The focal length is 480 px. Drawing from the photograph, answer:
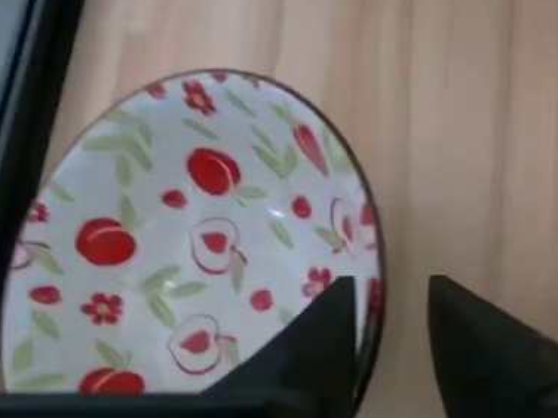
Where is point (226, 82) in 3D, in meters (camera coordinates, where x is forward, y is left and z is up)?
(0.132, 0.014, 0.034)

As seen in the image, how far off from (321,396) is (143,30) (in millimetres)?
229

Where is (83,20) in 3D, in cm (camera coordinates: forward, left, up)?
(27.6, 10.3, 10.1)

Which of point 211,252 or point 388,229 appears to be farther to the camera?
point 211,252

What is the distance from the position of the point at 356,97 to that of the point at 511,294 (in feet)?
0.286

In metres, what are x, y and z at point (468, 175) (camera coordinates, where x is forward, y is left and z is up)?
(0.144, -0.059, 0.010)

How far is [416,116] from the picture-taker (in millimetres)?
159

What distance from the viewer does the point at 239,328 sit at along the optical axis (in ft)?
0.546

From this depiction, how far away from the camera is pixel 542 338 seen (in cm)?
6.8

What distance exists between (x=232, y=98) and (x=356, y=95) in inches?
2.25

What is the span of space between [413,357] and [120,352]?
0.095m

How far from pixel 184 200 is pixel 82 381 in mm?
65

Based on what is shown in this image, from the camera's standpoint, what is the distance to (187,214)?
175 mm

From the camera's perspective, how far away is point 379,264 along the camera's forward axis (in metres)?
0.097

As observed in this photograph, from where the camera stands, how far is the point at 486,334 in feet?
0.231

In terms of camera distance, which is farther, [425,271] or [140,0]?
[140,0]

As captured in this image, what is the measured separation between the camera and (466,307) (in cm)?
8.1

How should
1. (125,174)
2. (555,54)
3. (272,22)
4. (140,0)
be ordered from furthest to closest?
(140,0)
(272,22)
(125,174)
(555,54)

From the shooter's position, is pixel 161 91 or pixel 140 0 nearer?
pixel 161 91

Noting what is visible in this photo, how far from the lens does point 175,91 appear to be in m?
0.144

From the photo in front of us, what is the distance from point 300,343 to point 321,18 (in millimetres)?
154

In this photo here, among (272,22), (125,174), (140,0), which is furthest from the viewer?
(140,0)

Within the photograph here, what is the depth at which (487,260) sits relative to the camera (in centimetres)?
13.4
